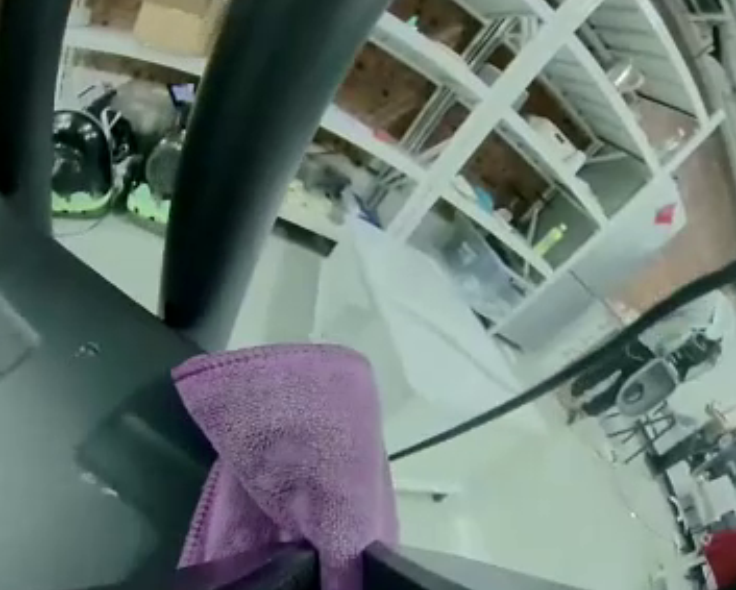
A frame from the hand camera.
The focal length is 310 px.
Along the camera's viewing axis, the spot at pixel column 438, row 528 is 835 mm out.
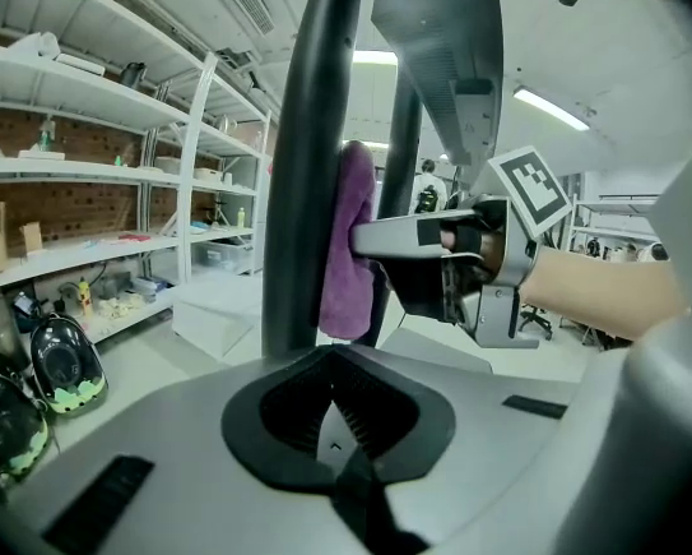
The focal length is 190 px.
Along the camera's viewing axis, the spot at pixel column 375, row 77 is 1841 mm out.
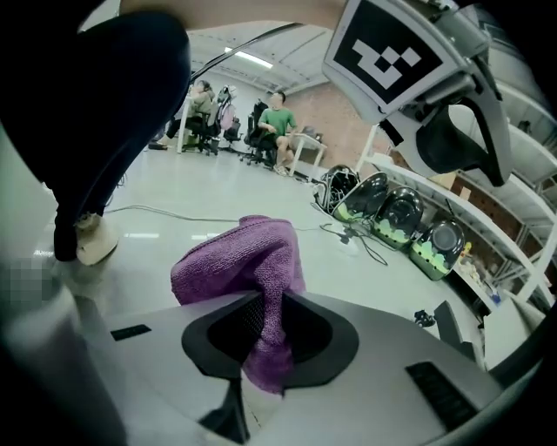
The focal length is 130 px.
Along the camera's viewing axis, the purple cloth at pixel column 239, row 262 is 88 mm out.
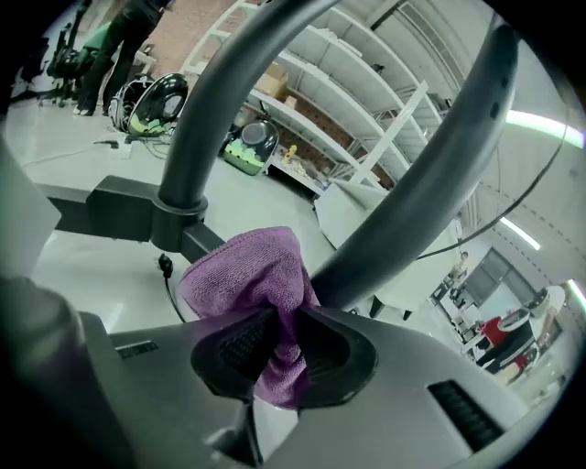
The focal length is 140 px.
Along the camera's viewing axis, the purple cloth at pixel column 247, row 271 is 98 mm out.
